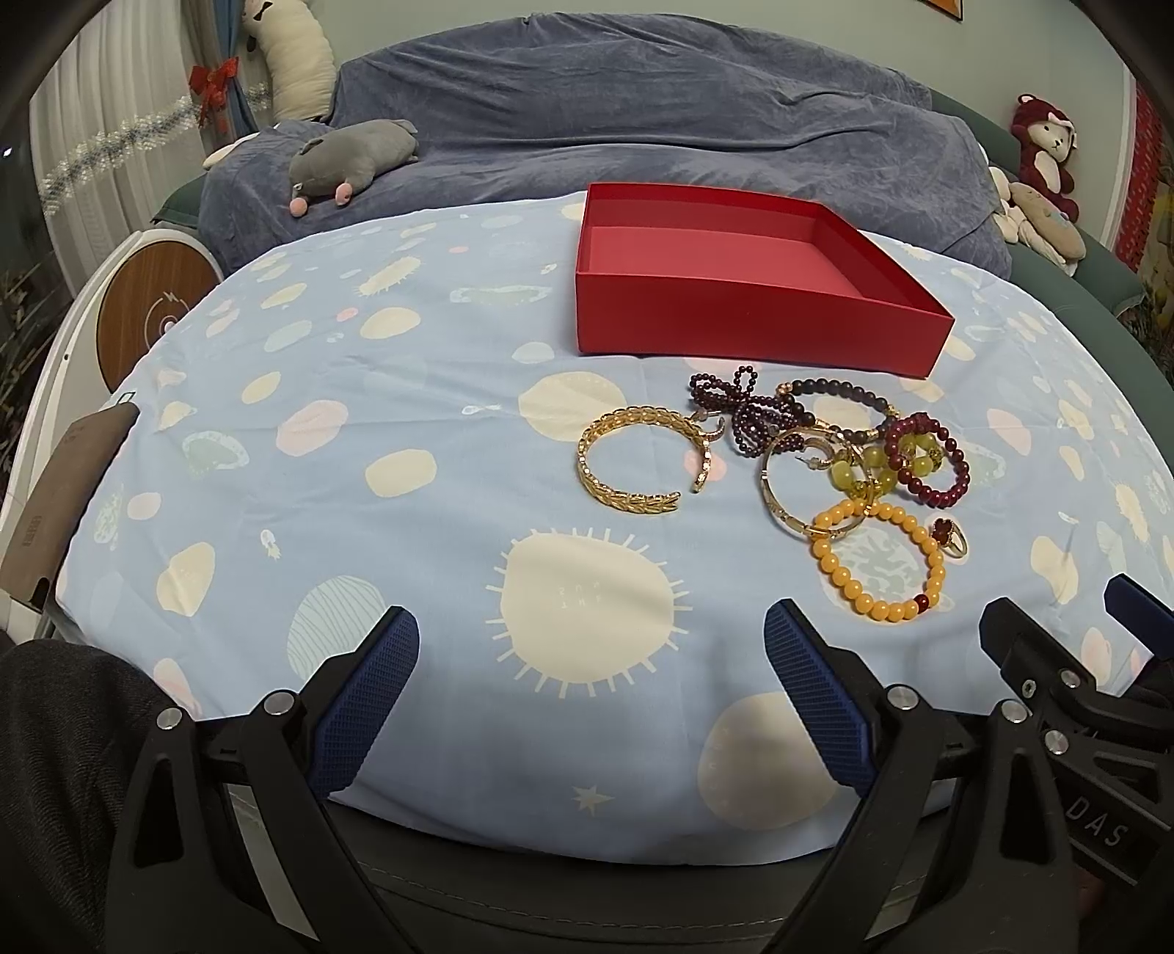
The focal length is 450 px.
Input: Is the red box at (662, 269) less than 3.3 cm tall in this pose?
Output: No
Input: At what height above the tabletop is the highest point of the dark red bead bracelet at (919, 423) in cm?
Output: 1.5
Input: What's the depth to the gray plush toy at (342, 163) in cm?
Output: 77.7
